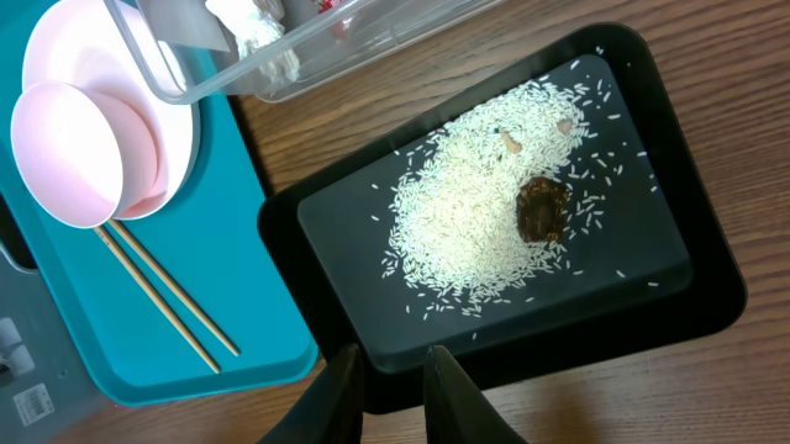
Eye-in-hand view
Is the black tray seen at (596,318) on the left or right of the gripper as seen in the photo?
right

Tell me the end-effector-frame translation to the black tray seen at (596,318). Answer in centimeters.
right 14.2 cm, then down 10.7 cm, then forward 15.3 cm

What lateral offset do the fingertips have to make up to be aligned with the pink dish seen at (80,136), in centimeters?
left 29.0 cm

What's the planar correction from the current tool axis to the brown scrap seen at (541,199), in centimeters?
right 9.7 cm, then down 2.5 cm

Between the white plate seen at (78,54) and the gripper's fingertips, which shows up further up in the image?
the white plate seen at (78,54)

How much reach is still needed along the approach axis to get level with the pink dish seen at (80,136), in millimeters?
292 mm

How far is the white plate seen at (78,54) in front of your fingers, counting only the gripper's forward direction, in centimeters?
30.7 cm

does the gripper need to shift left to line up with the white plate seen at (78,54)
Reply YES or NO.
YES

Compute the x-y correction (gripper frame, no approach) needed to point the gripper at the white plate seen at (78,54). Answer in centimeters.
left 28.0 cm, then up 5.9 cm

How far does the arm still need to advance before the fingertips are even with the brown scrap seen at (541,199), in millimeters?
174 mm

